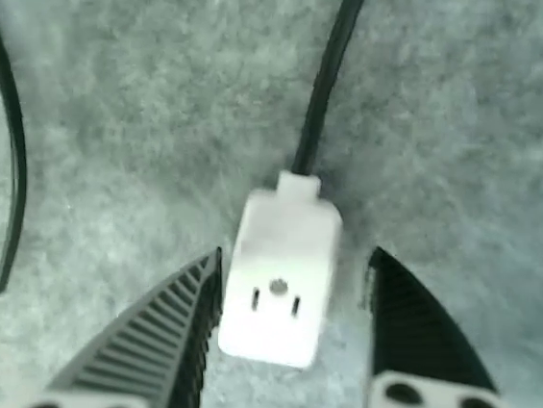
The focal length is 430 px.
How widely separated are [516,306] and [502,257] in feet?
0.06

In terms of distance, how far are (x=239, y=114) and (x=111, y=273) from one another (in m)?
0.07

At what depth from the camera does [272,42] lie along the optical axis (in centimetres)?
12.1

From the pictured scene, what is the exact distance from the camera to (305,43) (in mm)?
120

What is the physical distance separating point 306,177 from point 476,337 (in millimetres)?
83

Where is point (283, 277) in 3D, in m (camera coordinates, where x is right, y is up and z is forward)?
(0.004, -0.021, 0.127)

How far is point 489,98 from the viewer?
12.1cm

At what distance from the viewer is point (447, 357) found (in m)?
0.09

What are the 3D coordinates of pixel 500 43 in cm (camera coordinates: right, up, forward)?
(6.1, 4.3, 11.5)

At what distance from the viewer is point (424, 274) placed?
143 mm

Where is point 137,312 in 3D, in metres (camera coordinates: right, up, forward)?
(-0.030, -0.024, 0.097)

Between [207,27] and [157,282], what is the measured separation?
0.09 metres

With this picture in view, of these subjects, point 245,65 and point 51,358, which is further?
point 51,358

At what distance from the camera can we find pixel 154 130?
0.442 ft

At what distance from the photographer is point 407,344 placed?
0.09 m

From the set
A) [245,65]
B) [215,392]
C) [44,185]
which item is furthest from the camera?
[215,392]

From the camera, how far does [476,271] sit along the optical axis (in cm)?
14.1

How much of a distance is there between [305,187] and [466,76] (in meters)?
0.05

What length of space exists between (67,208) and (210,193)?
5.1 centimetres

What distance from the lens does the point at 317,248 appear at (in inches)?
4.93

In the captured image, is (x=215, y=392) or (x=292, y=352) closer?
(x=292, y=352)

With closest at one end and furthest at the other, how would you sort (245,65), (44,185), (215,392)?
(245,65) < (44,185) < (215,392)

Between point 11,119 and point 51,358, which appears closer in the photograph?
point 11,119
